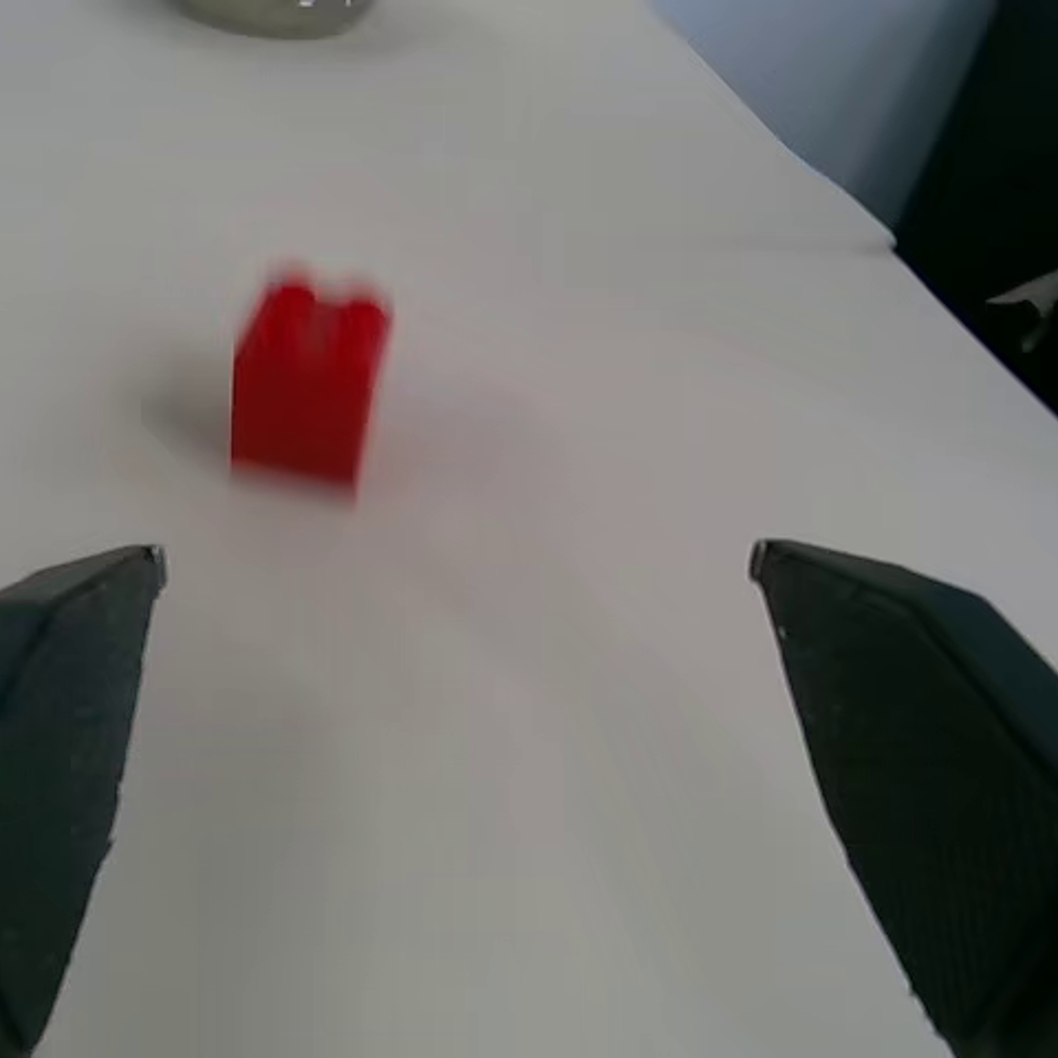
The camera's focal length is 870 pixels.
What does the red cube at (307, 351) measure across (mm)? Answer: 32
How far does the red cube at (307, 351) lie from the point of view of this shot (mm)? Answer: 196
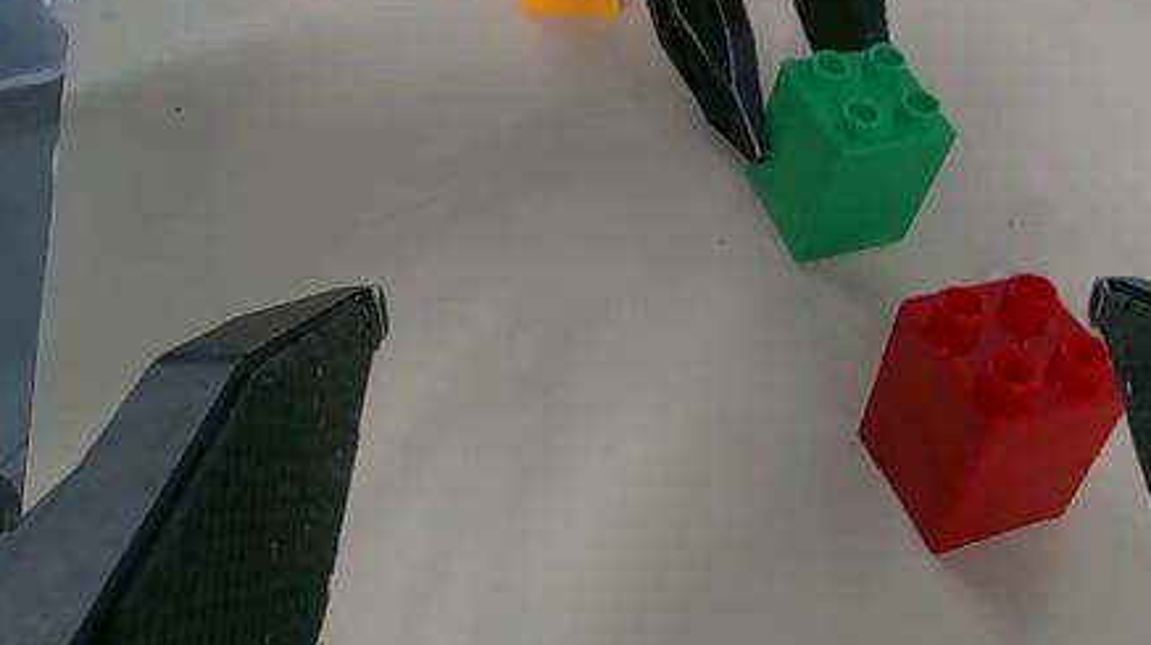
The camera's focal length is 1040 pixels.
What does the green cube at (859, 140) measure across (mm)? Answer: 51
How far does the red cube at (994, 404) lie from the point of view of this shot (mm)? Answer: 170
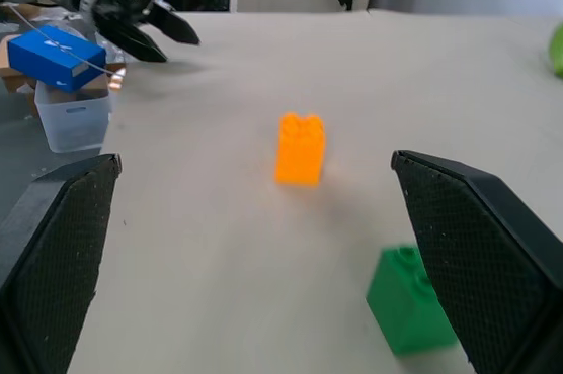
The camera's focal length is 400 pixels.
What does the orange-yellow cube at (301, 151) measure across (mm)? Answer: 30
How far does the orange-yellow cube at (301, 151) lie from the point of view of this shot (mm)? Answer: 268
